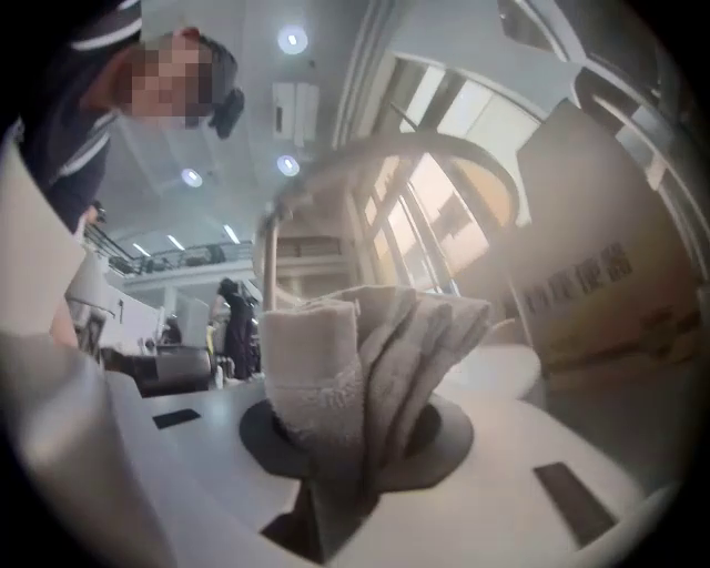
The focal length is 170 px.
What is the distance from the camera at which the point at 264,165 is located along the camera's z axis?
4100 mm

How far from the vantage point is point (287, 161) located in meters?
3.78

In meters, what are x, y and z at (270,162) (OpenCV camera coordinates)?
(-2.651, -3.695, 4.051)

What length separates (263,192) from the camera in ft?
15.90

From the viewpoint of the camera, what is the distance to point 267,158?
3.90 meters

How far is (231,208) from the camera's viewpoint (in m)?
4.76

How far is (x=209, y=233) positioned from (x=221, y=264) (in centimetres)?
252.3

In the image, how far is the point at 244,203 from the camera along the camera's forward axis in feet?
15.89

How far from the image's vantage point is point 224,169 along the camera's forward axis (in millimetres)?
3721

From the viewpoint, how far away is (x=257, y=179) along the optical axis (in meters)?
4.41

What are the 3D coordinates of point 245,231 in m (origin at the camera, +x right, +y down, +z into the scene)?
(-4.228, -2.014, 5.464)

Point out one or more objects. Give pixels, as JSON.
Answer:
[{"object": "cloth", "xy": [366, 354]}, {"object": "blurred pale post", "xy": [266, 260]}]

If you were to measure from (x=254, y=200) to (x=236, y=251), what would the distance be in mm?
1974
